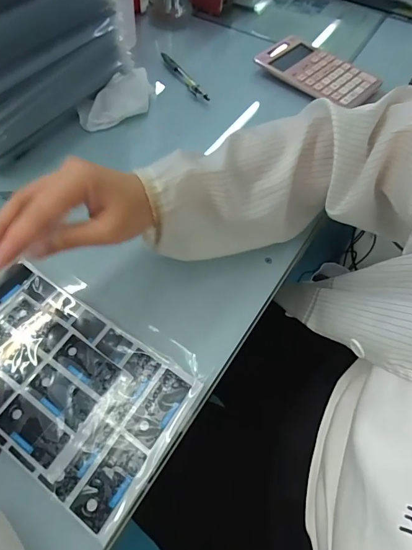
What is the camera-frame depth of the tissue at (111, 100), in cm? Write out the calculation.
Edges: (78, 116), (151, 85)
True size parallel to the image plane ≈ 11.4 cm
Size in pixels = √((151 - 78)² + (116 - 85)²) = 79 px
Focal length ≈ 360 px
Depth = focal length × true size / size in pixels = 360 × 11.4 / 79 = 51.9 cm
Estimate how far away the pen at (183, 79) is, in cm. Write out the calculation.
Edges: (160, 54), (208, 102)
True size parallel to the image plane ≈ 10.7 cm
Size in pixels = √((208 - 160)² + (102 - 54)²) = 68 px
Depth = focal length × true size / size in pixels = 360 × 10.7 / 68 = 56.6 cm
